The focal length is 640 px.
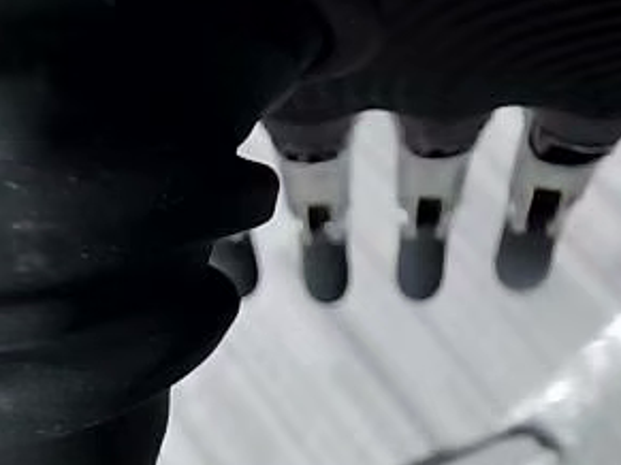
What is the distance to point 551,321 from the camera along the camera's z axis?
1.861ft

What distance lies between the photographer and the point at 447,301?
605mm

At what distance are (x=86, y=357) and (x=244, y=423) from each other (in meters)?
0.617

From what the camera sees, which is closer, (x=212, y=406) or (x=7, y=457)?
(x=7, y=457)

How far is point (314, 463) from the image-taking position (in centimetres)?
60.9

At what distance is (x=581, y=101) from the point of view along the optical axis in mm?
84

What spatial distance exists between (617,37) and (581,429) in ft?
1.764

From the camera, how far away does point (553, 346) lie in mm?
560

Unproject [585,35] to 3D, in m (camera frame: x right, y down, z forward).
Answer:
(0.029, -0.020, 0.072)

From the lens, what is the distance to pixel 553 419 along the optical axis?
544 millimetres

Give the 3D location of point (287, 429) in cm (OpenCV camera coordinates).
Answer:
(-2.4, 19.7, 62.6)

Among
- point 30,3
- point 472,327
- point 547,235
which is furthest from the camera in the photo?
point 472,327

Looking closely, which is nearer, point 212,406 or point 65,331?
point 65,331

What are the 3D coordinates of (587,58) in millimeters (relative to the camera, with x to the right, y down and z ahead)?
(31, -19, 76)

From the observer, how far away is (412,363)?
1.970 ft

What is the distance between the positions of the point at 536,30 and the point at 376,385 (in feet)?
1.849

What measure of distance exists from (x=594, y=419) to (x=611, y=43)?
0.536 metres

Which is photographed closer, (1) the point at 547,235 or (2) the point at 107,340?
(2) the point at 107,340

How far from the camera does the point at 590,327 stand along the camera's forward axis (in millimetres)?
555

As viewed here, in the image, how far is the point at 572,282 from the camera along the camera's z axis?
57.2 centimetres

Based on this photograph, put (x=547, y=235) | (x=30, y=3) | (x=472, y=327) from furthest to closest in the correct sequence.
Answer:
(x=472, y=327)
(x=547, y=235)
(x=30, y=3)

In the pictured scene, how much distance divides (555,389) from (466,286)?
0.123m
